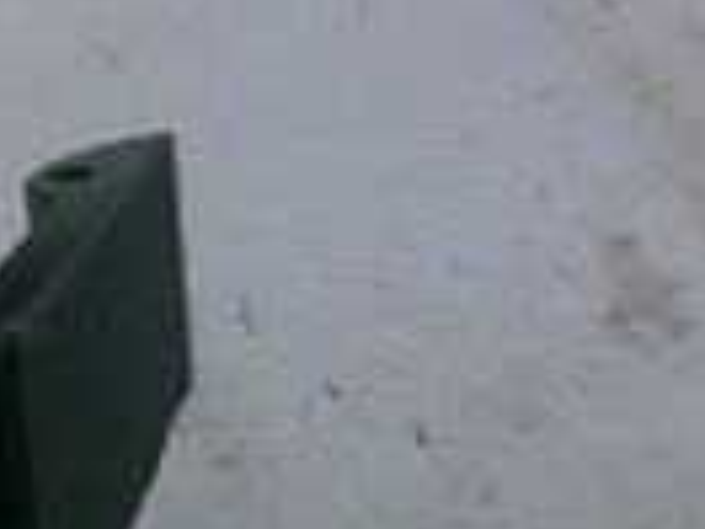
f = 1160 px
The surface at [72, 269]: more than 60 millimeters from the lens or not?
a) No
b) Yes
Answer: b) Yes
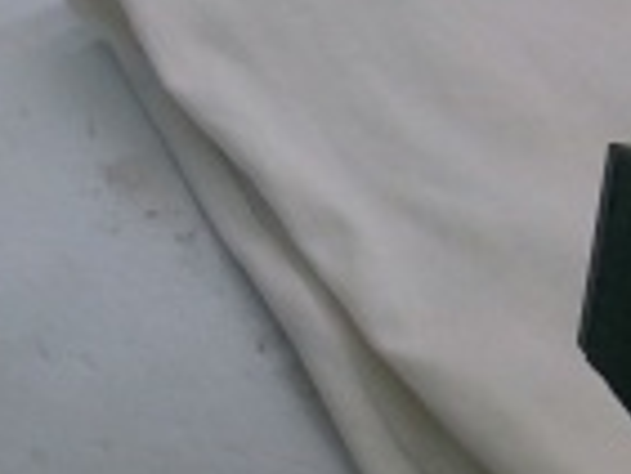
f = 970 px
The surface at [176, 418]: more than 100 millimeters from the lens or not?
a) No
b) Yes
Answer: b) Yes
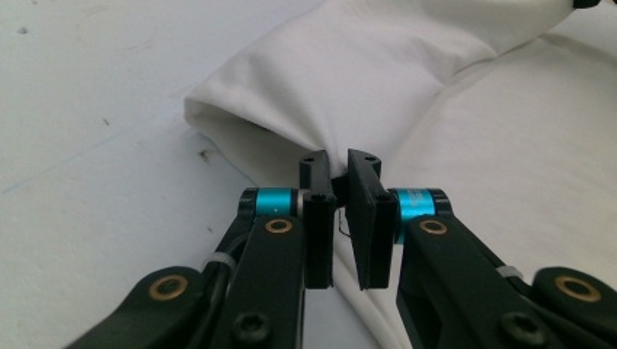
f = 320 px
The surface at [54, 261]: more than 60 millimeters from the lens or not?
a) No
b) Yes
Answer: b) Yes
